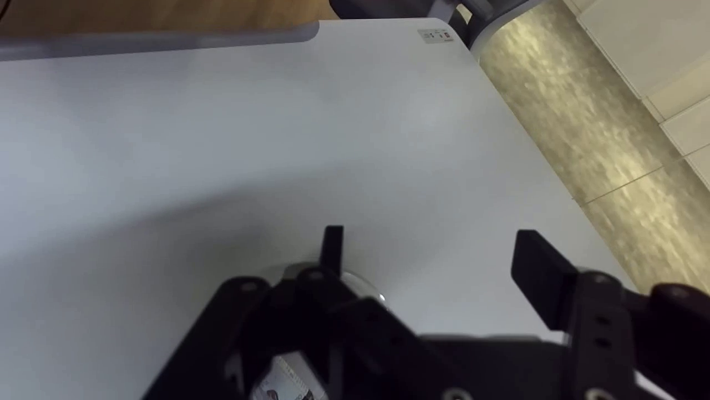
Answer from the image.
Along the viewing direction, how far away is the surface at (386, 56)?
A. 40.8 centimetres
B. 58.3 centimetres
B. 58.3 centimetres
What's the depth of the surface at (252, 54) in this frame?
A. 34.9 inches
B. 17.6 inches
B. 17.6 inches
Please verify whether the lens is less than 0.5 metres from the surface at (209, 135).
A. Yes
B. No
A. Yes
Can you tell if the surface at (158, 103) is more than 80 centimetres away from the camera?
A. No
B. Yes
A. No
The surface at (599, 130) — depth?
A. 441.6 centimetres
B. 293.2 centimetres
B. 293.2 centimetres
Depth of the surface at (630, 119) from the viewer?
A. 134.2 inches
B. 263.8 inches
A. 134.2 inches
